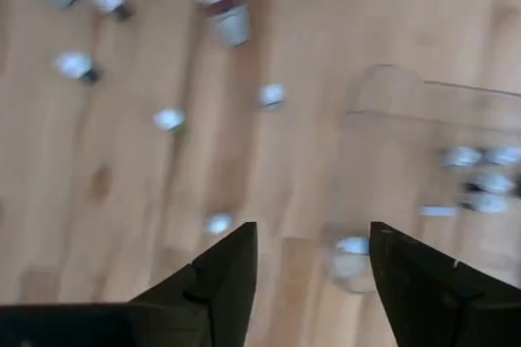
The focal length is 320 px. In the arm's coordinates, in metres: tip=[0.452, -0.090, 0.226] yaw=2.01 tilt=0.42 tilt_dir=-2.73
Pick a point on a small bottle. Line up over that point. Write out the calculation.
Small bottle: at (232, 28)
Spot straight below the gripper: (292, 210)
Offset right in the picture ≈ -0.056 m
Offset up in the picture ≈ 0.169 m
Picture right, in the arm's axes = (cos(yaw), sin(yaw)) = (cos(2.01), sin(2.01)) = (-0.425, 0.905)
Picture up, in the arm's axes = (-sin(yaw), cos(yaw)) = (-0.905, -0.425)
Move = offset right × picture right + offset up × picture up = -0.056 × (-0.425, 0.905) + 0.169 × (-0.905, -0.425) = (-0.129, -0.123) m
Goal = tip + move = (0.452, -0.090) + (-0.129, -0.123) = (0.323, -0.213) m
Distance to move = √((-0.129)² + (-0.123)²) = 0.178 m
Lined up to begin with (within 0.02 m)? 0.178 ≥ 0.02, so no
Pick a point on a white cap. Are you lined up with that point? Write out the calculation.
White cap: at (73, 62)
Spot straight below the gripper: (292, 210)
Offset right in the picture ≈ -0.204 m
Offset up in the picture ≈ 0.138 m
Picture right, in the arm's axes = (cos(yaw), sin(yaw)) = (cos(2.01), sin(2.01)) = (-0.425, 0.905)
Picture up, in the arm's axes = (-sin(yaw), cos(yaw)) = (-0.905, -0.425)
Move = offset right × picture right + offset up × picture up = -0.204 × (-0.425, 0.905) + 0.138 × (-0.905, -0.425) = (-0.038, -0.243) m
Goal = tip + move = (0.452, -0.090) + (-0.038, -0.243) = (0.414, -0.333) m
Distance to move = √((-0.038)² + (-0.243)²) = 0.246 m
Lined up (within 0.02 m)? 0.246 ≥ 0.02, so no
